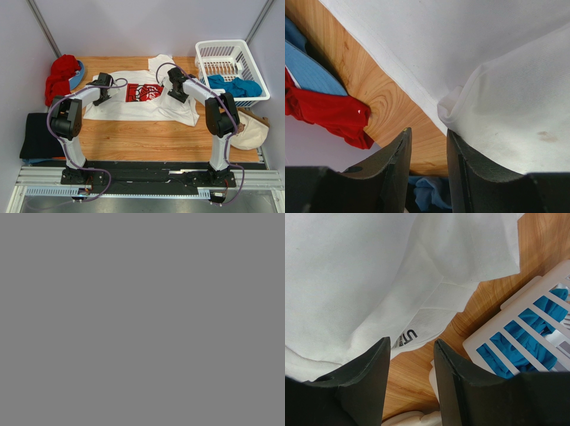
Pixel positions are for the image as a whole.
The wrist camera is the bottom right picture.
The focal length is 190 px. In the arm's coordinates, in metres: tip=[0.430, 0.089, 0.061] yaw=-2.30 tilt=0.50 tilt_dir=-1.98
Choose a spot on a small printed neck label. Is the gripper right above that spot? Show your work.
Small printed neck label: pixel (409, 336)
Spot straight below the gripper: (393, 313)
Error right in the image ≈ 0.011 m
Error up in the image ≈ -0.025 m
Image right, in the arm's axes = (cos(yaw), sin(yaw)) = (cos(-2.30), sin(-2.30)) = (-0.666, -0.746)
Image up, in the arm's axes = (-sin(yaw), cos(yaw)) = (0.746, -0.666)
Move = error right × image right + error up × image up = 0.011 × (-0.666, -0.746) + (-0.025) × (0.746, -0.666) = (-0.026, 0.008) m
Goal = tip + move = (0.430, 0.089) + (-0.026, 0.008) = (0.404, 0.097) m
Distance to move = √((-0.026)² + 0.008²) = 0.027 m
Lined up (within 0.02 m)? 0.027 ≥ 0.02, so no
